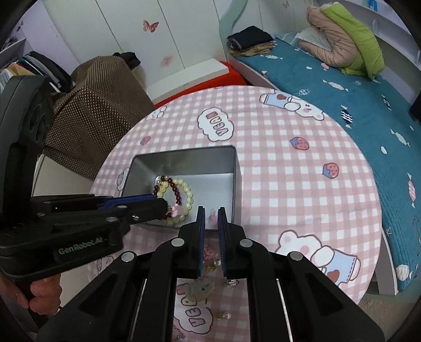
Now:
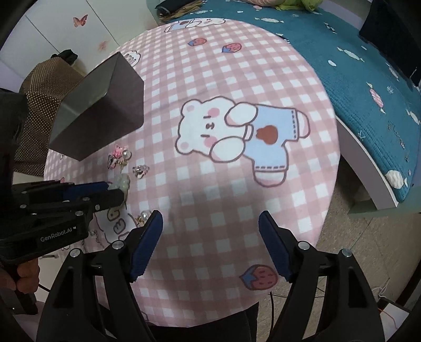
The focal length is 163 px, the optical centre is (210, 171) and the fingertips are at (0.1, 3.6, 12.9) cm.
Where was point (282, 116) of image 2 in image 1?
[346, 262]
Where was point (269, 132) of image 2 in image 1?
[334, 275]
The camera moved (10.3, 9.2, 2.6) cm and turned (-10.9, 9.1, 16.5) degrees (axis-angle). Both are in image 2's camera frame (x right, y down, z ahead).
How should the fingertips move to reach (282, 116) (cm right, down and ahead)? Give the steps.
Same point in image 1: (346, 262)
Lens distortion: too large to triangulate
Depth ≈ 14.3 cm
Right of the camera ≈ 7.2 cm
Down from the camera ≈ -5.4 cm
From the fingertips = (right, down, depth) - fingertips = (7.2, -5.4, 14.3) - (0.1, 3.6, 12.9) = (7.1, -9.0, 1.4) cm
Between the fingers? no
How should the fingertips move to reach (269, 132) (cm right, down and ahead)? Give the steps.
Same point in image 1: (334, 275)
Lens distortion: too large to triangulate
Depth ≈ 14.2 cm
Right of the camera ≈ 5.5 cm
Down from the camera ≈ -3.6 cm
From the fingertips = (right, down, depth) - fingertips = (5.5, -3.6, 14.2) - (0.1, 3.6, 12.9) = (5.4, -7.2, 1.3) cm
Between the fingers? no
